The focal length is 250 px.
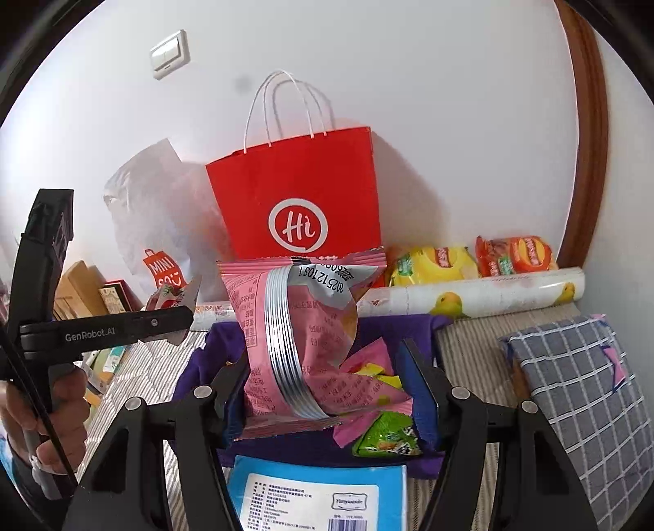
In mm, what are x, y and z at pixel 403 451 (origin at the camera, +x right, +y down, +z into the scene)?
(68, 166, 192)

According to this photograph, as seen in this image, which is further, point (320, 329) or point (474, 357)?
point (474, 357)

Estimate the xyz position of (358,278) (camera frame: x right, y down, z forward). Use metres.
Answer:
(0.011, 0.000, 0.107)

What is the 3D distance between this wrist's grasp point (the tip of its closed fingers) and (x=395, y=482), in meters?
0.140

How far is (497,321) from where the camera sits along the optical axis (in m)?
0.337

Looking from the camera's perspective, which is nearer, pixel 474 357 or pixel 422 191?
pixel 474 357

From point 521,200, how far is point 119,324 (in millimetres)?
597

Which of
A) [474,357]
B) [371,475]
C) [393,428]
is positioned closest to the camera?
[371,475]

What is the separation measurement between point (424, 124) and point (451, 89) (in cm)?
8.3

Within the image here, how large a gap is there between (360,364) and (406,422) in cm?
10.2

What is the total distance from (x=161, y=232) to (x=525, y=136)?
65.0cm

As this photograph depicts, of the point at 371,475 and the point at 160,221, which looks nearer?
the point at 371,475

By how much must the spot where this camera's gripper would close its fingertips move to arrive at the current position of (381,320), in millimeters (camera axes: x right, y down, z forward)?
(67, 21, 210)

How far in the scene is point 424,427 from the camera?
0.072 m

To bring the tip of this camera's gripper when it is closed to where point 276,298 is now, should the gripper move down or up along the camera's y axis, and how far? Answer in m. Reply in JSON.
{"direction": "up", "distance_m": 0.029}

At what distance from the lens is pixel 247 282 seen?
0.325 ft

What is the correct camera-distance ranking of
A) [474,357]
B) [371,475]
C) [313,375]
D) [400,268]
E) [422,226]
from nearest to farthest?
[313,375], [371,475], [474,357], [400,268], [422,226]

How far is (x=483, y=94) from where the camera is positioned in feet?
0.911

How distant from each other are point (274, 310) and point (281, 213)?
0.268 m

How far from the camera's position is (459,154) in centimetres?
35.4

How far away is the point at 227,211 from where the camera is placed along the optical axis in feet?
1.104

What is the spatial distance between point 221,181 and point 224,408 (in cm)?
32.1

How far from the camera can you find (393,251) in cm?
44.8

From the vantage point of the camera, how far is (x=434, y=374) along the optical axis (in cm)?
8.4

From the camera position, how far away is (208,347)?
1.103 feet

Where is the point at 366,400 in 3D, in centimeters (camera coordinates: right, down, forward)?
(1.3, 4.7, 8.7)

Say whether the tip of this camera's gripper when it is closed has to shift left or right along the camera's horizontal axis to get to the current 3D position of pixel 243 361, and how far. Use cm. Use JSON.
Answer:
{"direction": "left", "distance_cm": 3.6}
